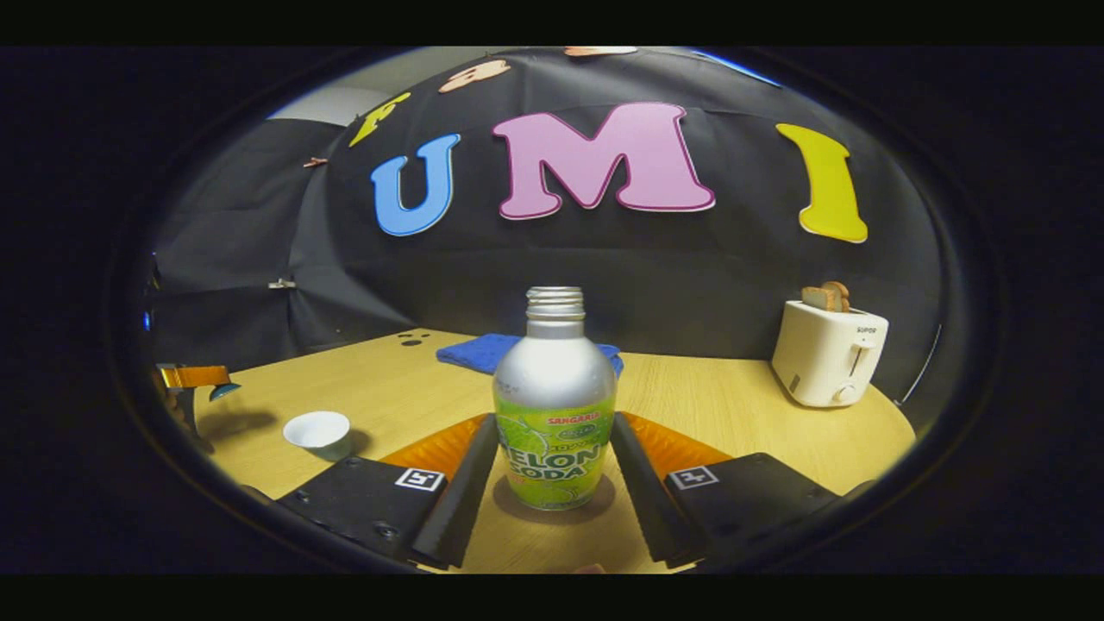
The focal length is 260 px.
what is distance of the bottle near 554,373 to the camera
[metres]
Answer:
Depth: 0.112 m.
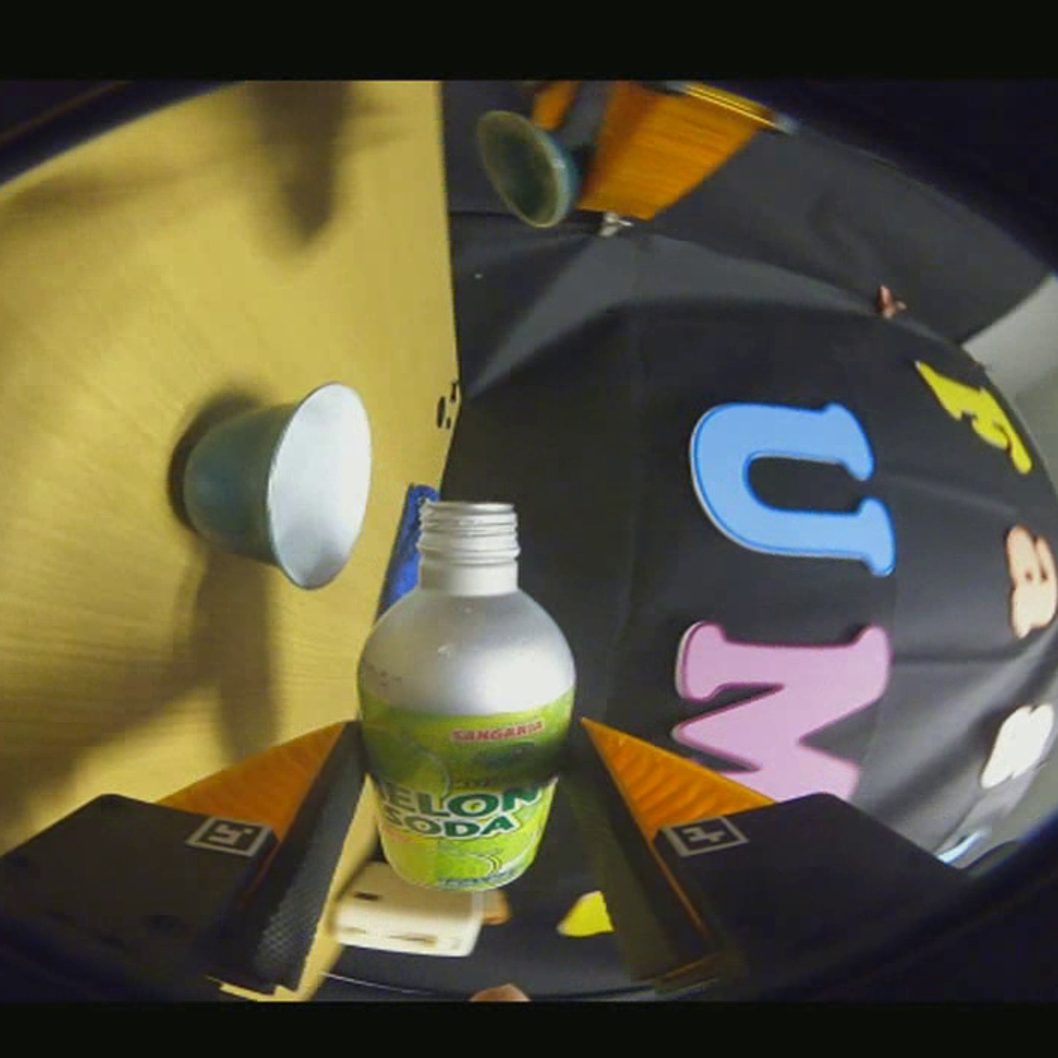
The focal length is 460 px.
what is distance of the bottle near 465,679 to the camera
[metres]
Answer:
Depth: 0.110 m.
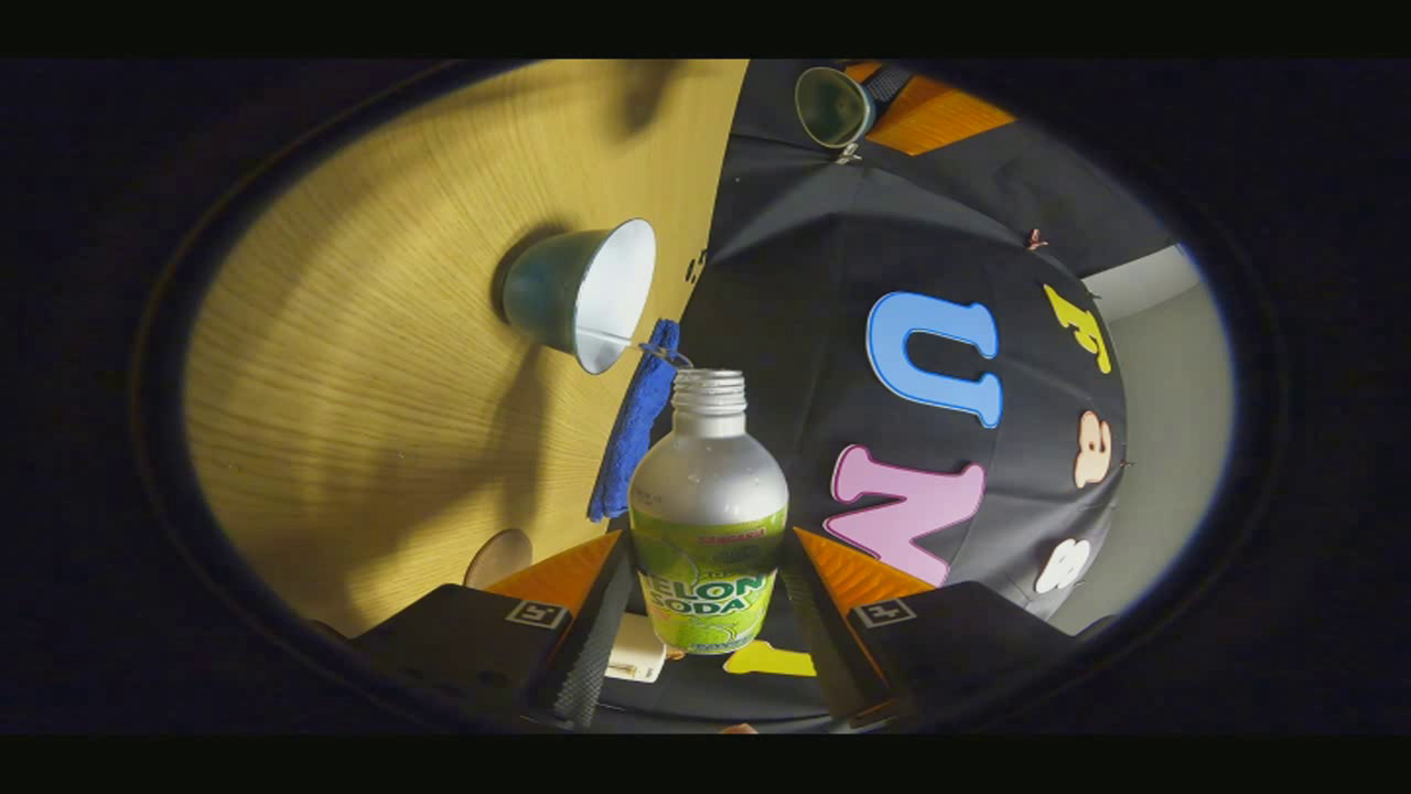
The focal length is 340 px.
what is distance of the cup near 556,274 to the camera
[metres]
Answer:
Depth: 0.110 m.
